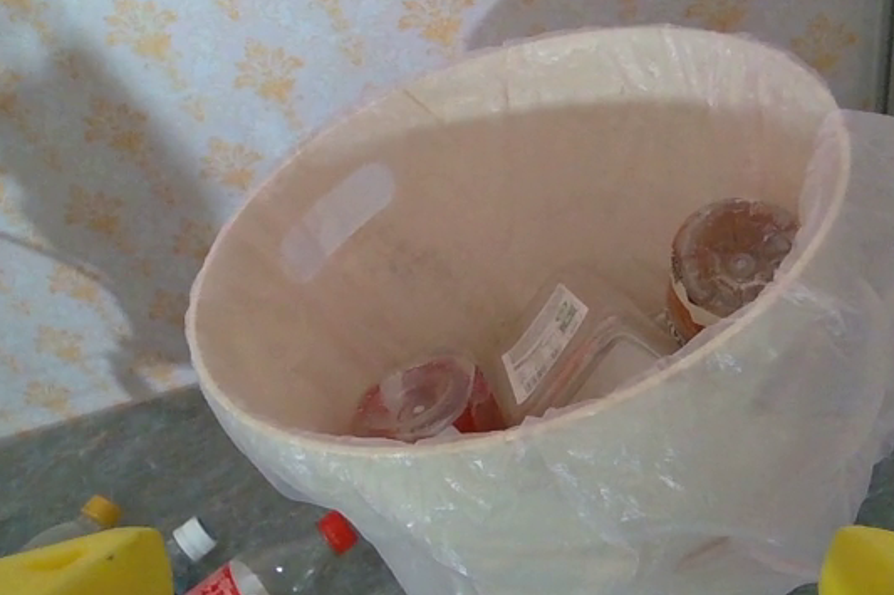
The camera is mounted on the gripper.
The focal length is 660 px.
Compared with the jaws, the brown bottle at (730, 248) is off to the right.
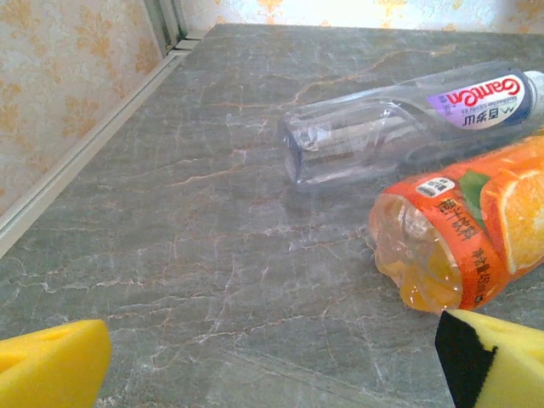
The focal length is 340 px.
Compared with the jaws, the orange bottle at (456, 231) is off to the right.
